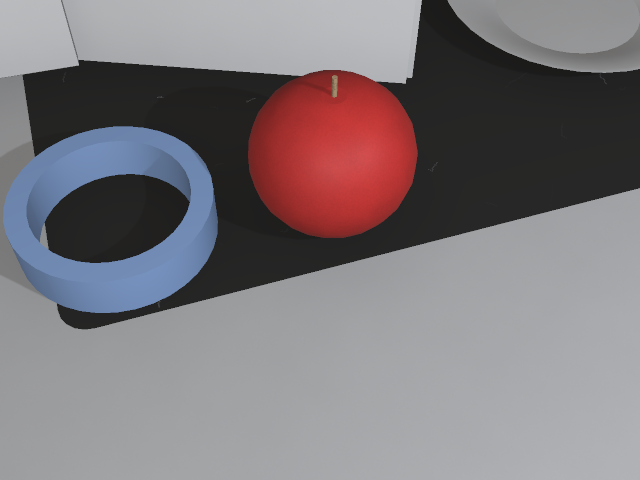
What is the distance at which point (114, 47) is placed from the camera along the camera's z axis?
47.1 centimetres

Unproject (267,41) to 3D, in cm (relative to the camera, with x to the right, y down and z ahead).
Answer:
(-2.9, -11.1, 45.6)

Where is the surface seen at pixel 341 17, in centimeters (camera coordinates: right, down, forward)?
(1.2, -12.0, 43.9)

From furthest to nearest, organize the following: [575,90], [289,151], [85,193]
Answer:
[575,90]
[85,193]
[289,151]

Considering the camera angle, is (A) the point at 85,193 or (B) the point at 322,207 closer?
(B) the point at 322,207

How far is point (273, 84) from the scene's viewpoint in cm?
46.9

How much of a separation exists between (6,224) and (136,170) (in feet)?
0.247

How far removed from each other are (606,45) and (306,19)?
7.26 inches

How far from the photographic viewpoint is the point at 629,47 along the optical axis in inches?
18.92

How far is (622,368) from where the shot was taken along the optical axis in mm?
355

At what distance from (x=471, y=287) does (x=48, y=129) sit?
9.54 inches

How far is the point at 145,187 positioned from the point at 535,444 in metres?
0.226

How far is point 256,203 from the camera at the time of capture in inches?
16.22

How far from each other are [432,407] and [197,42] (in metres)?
0.248

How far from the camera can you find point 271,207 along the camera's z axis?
1.221 ft

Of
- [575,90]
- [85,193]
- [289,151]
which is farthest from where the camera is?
[575,90]

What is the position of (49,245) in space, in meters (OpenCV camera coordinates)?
(-0.131, 0.003, 0.394)

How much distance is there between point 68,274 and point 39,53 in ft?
0.551

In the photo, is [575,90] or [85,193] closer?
[85,193]

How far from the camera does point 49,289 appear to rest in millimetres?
365

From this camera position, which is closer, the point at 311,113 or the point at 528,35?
the point at 311,113

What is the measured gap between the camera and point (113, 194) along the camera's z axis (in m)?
0.415

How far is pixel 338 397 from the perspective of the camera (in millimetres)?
345
